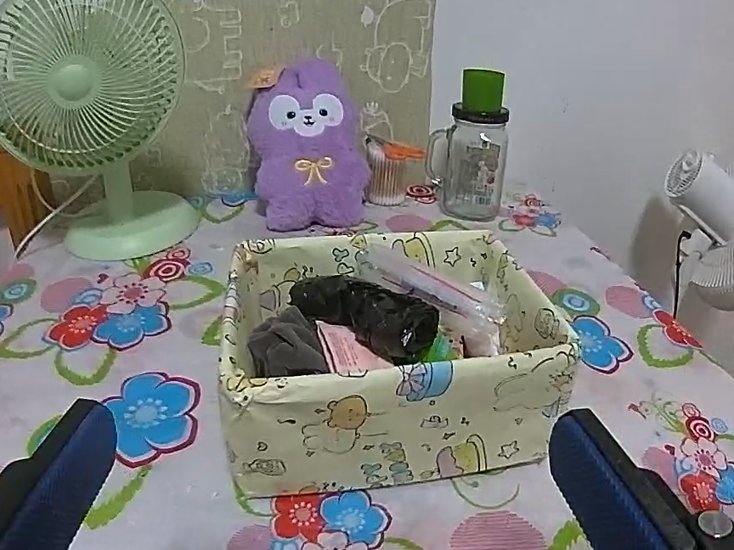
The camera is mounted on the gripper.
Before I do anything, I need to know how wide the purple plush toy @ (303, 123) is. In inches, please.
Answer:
4.9 inches
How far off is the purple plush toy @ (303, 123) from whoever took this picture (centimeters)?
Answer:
60.9 centimeters
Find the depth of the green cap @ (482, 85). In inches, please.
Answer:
22.8 inches
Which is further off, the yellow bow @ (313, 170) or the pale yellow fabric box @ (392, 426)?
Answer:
The yellow bow
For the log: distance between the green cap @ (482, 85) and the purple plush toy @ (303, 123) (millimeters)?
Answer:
220 millimeters
